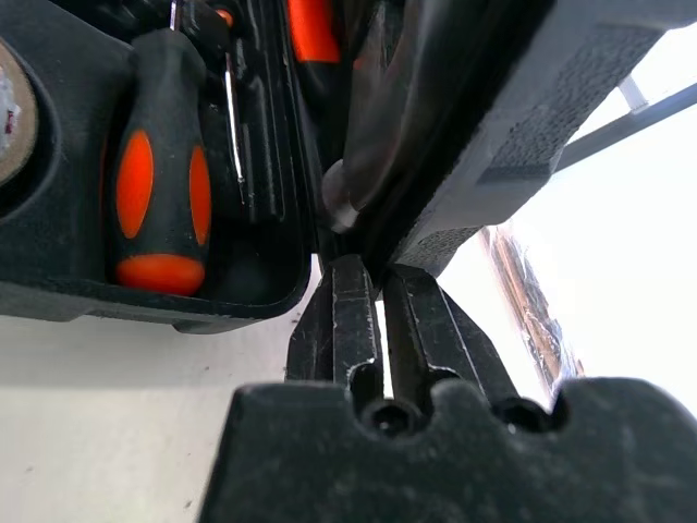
**Question:** Please tell me the depth of the spot at pixel (x=591, y=88) as seen from the camera.
**Answer:** 7.3 centimetres

**Question:** Estimate the extra distance from the camera to the spot at pixel (x=316, y=204) compared with the spot at pixel (x=332, y=271).
**Answer:** 4.7 centimetres

**Question:** Assess if the spot at pixel (x=63, y=210) is at a larger distance from the camera than the spot at pixel (x=272, y=470). Yes or no?
**Answer:** yes

**Question:** closer one? the spot at pixel (x=247, y=143) / the spot at pixel (x=552, y=37)
**Answer:** the spot at pixel (x=552, y=37)

**Question:** How far is the spot at pixel (x=247, y=143) located from the spot at pixel (x=316, y=204)?
**Answer:** 4.1 centimetres

